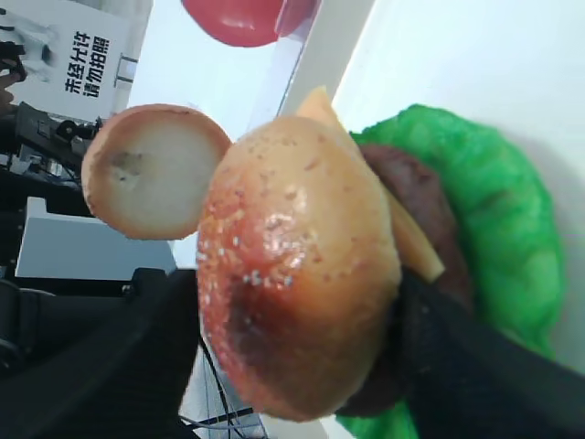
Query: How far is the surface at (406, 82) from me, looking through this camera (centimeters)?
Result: Approximately 19.8 centimeters.
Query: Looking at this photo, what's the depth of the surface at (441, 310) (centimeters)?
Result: Around 9.3 centimeters.
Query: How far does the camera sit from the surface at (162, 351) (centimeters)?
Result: About 9.3 centimeters.
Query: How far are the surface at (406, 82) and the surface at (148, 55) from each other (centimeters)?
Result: Approximately 50.0 centimeters.
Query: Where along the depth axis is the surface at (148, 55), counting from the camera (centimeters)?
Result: 60.6 centimeters.
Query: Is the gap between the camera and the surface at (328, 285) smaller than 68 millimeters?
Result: no
